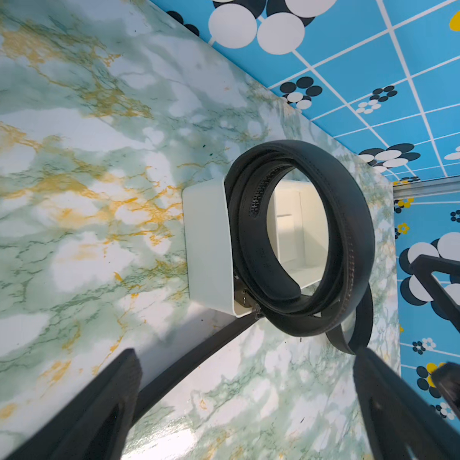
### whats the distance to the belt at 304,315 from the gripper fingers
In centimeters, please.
The fingertips are 11.6 cm from the belt at 304,315.

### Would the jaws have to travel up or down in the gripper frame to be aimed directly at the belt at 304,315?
For pointing at the belt at 304,315, the required vertical shift in the gripper's frame is down.

